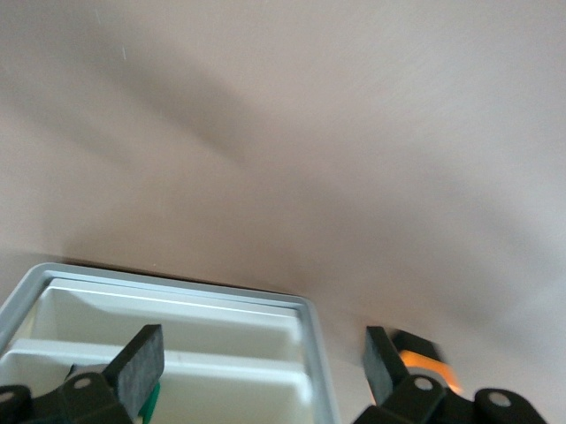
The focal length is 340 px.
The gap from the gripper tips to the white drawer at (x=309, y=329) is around 20.0 centimetres.
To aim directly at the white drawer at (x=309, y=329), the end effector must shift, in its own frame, down.
